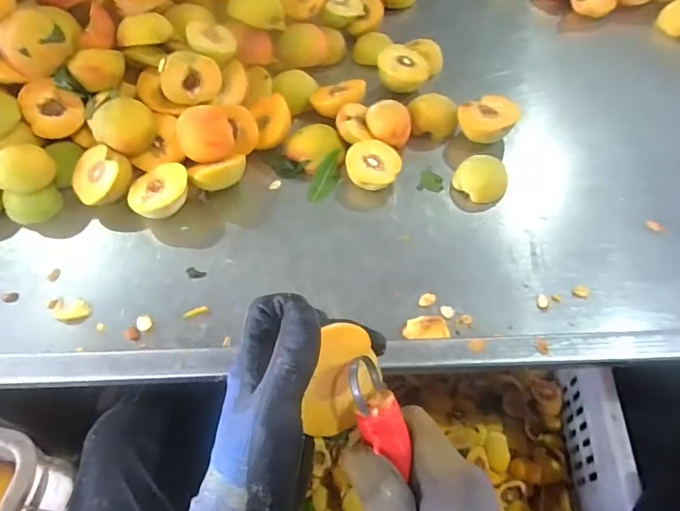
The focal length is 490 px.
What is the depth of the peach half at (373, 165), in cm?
51.4
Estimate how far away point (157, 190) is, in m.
0.48
